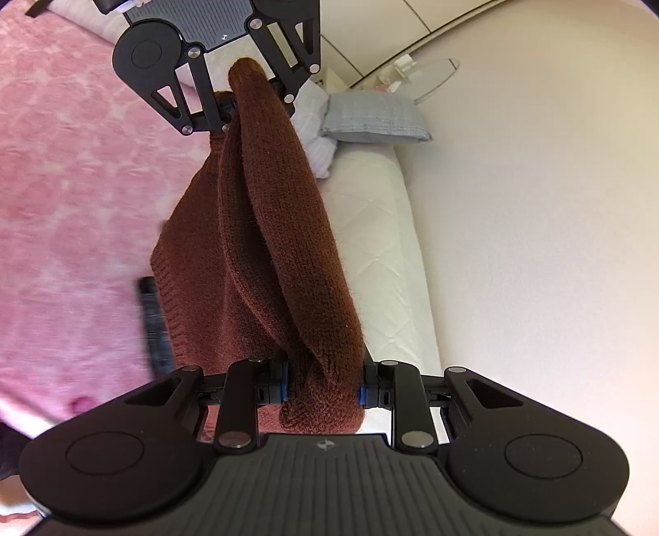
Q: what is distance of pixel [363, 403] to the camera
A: 10.4 centimetres.
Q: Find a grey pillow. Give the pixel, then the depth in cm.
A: [375, 117], 98.6 centimetres
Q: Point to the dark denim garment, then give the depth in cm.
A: [154, 325], 43.7 centimetres
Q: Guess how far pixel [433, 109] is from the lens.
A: 113.9 centimetres.
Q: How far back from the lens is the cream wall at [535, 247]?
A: 67.0 centimetres.
